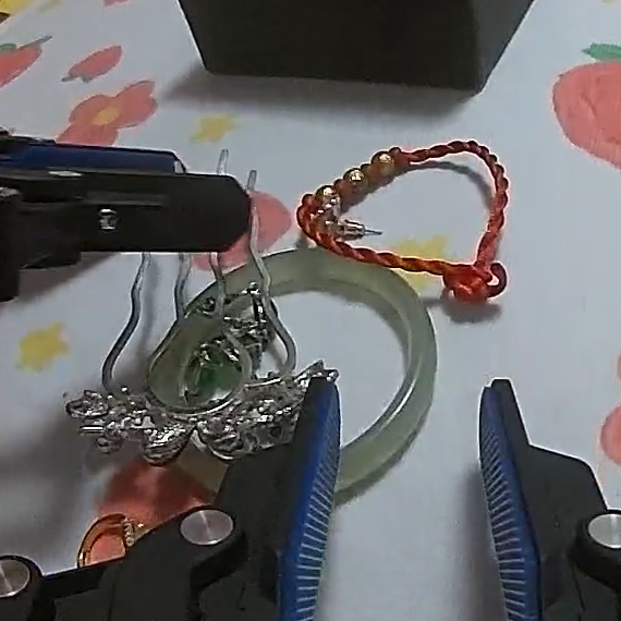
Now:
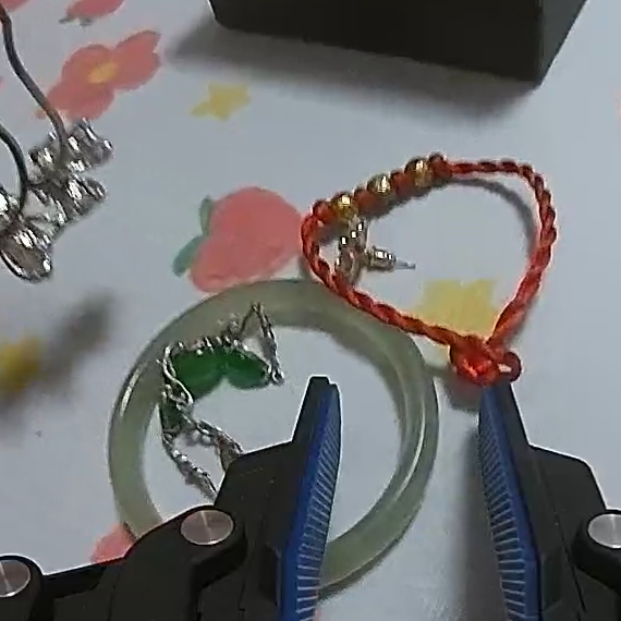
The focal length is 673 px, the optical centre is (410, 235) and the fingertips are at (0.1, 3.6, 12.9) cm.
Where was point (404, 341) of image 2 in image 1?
[401, 284]
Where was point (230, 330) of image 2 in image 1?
[242, 304]
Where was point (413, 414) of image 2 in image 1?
[412, 344]
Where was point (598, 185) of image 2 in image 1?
[538, 157]
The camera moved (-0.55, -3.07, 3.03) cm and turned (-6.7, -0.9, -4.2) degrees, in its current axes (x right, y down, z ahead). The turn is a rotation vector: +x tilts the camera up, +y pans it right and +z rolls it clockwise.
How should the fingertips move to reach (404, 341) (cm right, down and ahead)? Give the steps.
Same point in image 1: (401, 284)
Lens distortion: small
Corrected for the turn = (401, 284) rotated by (6.7, 0.9, 4.2) degrees = (411, 205)
Parallax in y = 205 - 341 = -136 px
Pixels from centre = 205 - 235 = -30 px
Depth = (focal length * move down - pixels from centre * move ahead) / parallax = (673 * (-3.07) - (-30) * 3.03) / (-136) = (-2066.11 - (-90.9)) / (-136) = -1975.21 / (-136) = 14.5 cm
Right of the camera = (x - centre x) * depth / focal length = (404 - 410) * 14.5 / 673 = -0.1 cm
Down from the camera = (y - centre y) * depth / focal length = (341 - 235) * 14.5 / 673 = 2.3 cm
Offset = (right, down, depth) - fingertips = (-0.1, 2.3, 14.5) - (0.1, 3.6, 12.9) = (-0.2, -1.3, 1.6) cm
Would closing now pinch that exact spot? no
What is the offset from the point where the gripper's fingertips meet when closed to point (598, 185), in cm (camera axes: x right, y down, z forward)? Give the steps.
Same point in image 1: (538, 157)
Lens distortion: small
Corrected for the turn = (538, 157) rotated by (6.7, 0.9, 4.2) degrees = (560, 86)
Parallax in y = 86 - 185 = -99 px
Pixels from centre = 86 - 235 = -149 px
Depth = (focal length * move down - pixels from centre * move ahead) / parallax = (673 * (-3.07) - (-149) * 3.03) / (-99) = (-2066.11 - (-451.47)) / (-99) = -1614.64 / (-99) = 16.3 cm
Right of the camera = (x - centre x) * depth / focal length = (598 - 410) * 16.3 / 673 = 4.6 cm
Down from the camera = (y - centre y) * depth / focal length = (185 - 235) * 16.3 / 673 = -1.2 cm
Offset = (right, down, depth) - fingertips = (4.6, -1.2, 16.3) - (0.1, 3.6, 12.9) = (4.5, -4.8, 3.4) cm
Would closing now pinch that exact spot? no
